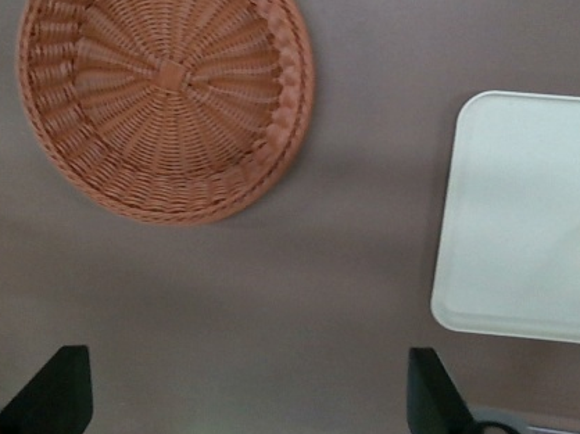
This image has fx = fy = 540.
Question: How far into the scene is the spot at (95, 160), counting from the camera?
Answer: about 565 mm

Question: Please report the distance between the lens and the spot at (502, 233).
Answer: about 573 mm

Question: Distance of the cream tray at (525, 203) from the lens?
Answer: about 559 mm

